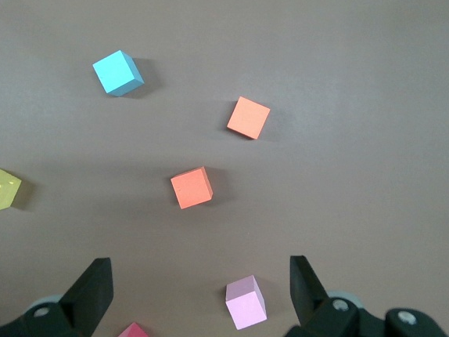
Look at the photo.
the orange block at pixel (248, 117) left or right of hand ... right
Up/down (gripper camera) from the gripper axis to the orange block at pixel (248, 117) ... up
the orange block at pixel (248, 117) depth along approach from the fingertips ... 38.7 centimeters
